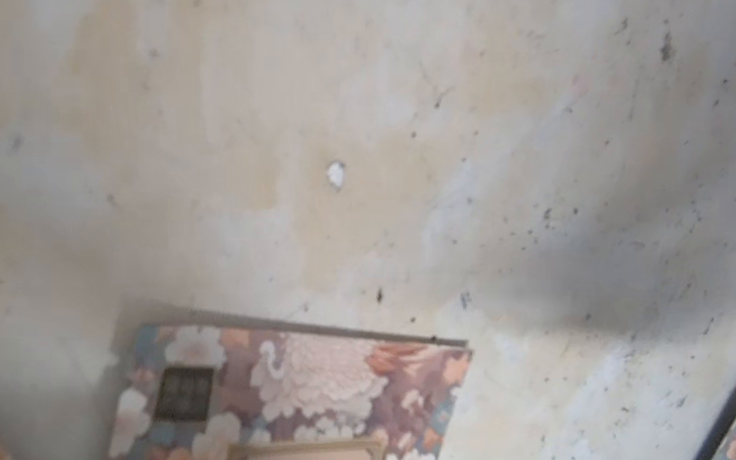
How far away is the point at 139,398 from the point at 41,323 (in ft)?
0.066

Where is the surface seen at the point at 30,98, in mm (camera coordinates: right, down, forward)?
(-41, -15, 66)

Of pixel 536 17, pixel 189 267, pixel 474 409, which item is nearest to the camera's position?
pixel 189 267

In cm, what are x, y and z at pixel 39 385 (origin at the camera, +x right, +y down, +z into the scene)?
(-4.6, 2.1, 7.6)

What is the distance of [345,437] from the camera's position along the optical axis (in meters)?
0.121

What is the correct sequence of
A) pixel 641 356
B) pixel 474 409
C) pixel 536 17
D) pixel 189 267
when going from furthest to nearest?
pixel 641 356 → pixel 474 409 → pixel 536 17 → pixel 189 267

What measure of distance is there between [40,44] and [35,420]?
0.049m

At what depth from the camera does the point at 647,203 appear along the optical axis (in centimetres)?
16.7

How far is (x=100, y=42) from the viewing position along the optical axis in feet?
0.231

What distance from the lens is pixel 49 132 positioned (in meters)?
0.069

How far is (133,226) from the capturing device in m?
0.080

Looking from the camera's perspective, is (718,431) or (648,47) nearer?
(648,47)

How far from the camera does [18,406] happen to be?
2.95 inches

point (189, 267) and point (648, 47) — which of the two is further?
point (648, 47)

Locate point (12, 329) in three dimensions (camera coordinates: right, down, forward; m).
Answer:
(-0.047, 0.013, 0.072)

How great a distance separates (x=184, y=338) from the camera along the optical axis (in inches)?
3.55

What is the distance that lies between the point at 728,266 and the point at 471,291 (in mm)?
108

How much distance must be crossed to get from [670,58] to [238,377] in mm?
117

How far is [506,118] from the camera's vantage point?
0.410ft

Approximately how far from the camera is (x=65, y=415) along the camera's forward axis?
0.080 meters

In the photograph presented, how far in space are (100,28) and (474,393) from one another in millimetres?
109

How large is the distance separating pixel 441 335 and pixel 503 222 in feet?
0.081

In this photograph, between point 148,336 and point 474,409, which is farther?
point 474,409
